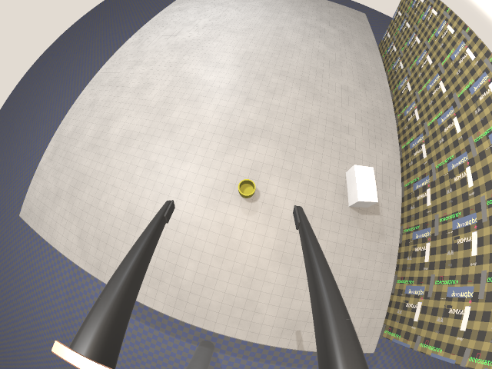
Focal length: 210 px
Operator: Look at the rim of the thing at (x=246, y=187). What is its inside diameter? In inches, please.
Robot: 1.1
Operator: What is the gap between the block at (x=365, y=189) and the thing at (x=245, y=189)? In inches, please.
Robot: 7.5
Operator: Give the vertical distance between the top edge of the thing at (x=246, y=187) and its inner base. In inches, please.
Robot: 0.7
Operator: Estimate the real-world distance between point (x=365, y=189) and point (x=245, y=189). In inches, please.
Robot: 9.1
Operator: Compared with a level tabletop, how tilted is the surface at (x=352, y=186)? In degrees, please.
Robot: 90
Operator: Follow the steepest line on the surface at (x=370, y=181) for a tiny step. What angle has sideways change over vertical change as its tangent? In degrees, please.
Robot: 90
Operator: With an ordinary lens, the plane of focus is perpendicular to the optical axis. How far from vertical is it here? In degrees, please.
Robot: 70
